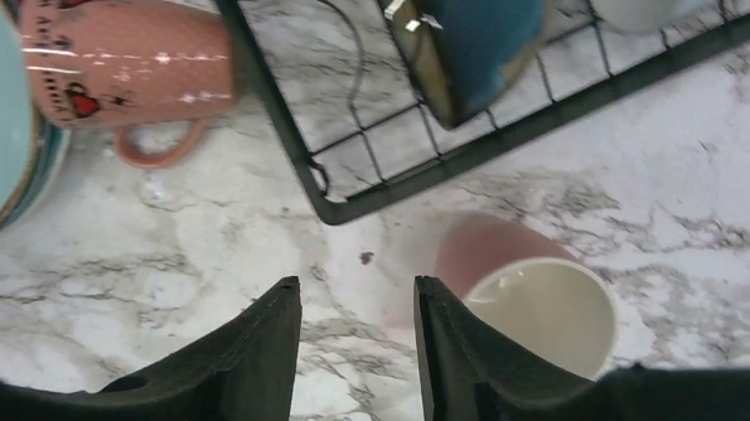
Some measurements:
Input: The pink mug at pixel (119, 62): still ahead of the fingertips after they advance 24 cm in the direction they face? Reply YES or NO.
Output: NO
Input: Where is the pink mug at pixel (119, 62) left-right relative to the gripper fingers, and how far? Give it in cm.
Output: 11.4 cm left
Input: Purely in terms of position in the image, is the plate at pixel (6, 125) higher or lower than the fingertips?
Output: higher
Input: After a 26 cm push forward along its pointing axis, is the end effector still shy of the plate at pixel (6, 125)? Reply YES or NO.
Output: NO
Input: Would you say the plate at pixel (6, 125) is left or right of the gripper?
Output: left
